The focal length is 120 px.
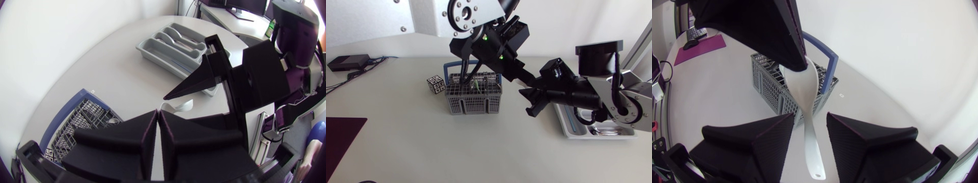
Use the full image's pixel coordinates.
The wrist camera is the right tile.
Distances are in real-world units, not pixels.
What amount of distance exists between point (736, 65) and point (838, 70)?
485mm

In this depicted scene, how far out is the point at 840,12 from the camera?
58.4cm

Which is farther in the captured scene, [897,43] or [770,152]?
[897,43]

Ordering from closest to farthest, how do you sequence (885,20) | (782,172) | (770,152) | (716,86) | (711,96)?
(770,152) < (782,172) < (711,96) < (716,86) < (885,20)

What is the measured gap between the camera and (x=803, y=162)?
254mm

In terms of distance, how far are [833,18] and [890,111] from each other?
2.004 ft

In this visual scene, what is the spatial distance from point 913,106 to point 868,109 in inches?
13.21

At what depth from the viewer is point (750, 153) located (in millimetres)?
35

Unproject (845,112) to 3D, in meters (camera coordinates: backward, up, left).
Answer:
(-0.408, -0.077, -0.108)

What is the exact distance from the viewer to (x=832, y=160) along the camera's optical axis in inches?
10.78

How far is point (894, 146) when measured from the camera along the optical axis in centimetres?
3.5

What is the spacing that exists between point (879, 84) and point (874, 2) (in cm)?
45.8

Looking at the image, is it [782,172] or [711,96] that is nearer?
[782,172]

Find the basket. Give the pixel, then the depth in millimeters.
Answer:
(770, 80), 280 millimeters

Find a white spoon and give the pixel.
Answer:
[806,95]

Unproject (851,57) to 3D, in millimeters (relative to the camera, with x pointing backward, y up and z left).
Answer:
(-667, 200, -218)

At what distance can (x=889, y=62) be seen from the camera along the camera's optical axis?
1.746 feet

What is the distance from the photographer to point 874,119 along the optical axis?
42.4 cm

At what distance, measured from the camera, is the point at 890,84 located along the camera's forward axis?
0.566 m
